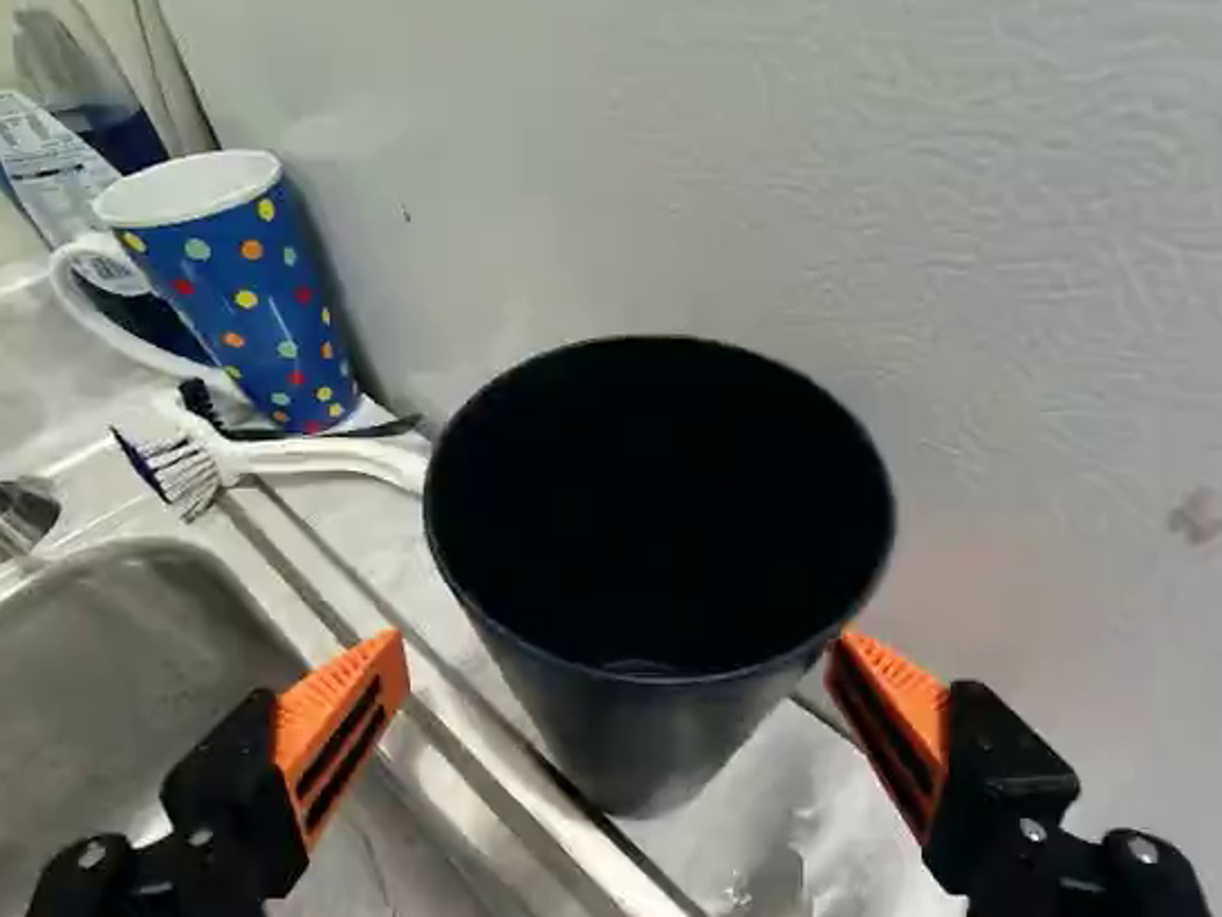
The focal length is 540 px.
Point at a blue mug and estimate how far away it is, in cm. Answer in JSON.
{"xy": [202, 227], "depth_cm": 24.5}
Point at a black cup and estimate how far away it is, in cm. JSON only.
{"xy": [662, 512], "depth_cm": 16.5}
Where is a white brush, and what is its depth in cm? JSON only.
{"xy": [189, 467], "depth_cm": 29.2}
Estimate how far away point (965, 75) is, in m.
0.089
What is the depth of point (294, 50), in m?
0.217
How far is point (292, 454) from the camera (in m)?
0.308
